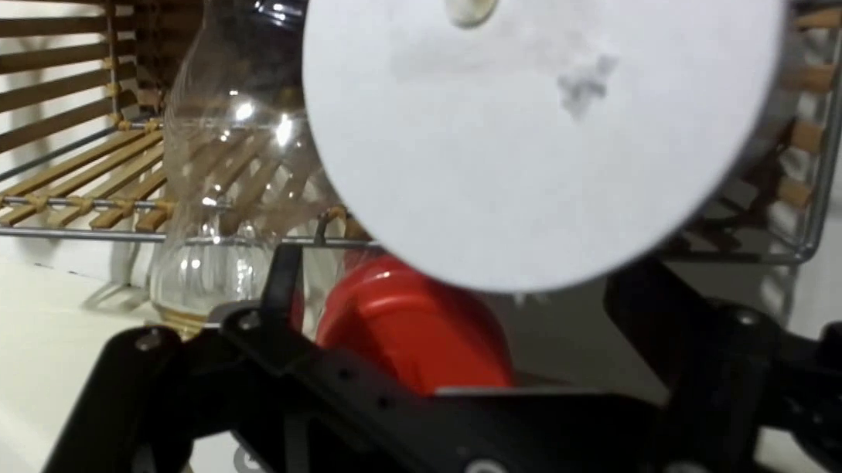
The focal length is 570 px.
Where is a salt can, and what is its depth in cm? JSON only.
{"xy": [540, 110], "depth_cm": 9.0}
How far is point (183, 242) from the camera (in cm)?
17.8
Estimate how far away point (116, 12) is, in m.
0.277
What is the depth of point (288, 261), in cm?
14.5
